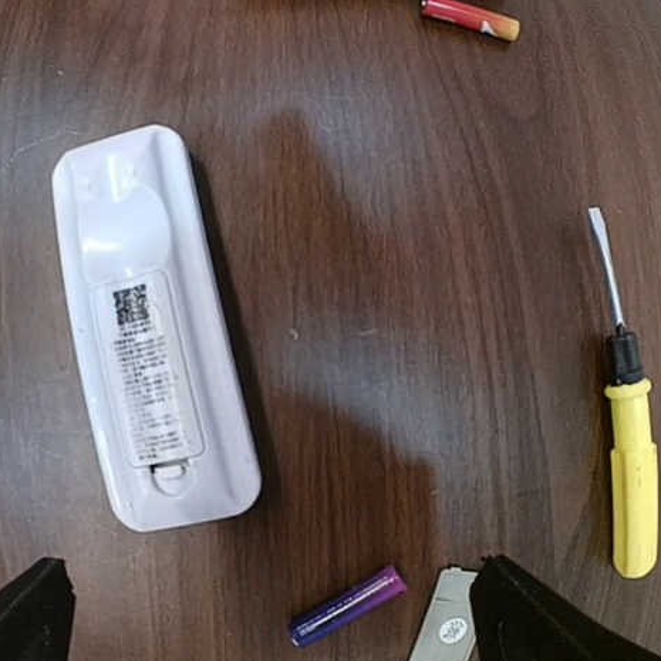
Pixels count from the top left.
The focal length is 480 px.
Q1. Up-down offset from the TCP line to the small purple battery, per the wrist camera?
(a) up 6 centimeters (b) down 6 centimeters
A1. b

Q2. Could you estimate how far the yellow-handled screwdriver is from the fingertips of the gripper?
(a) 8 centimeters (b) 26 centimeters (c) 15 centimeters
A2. c

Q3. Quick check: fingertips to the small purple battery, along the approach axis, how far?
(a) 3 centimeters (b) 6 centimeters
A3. a

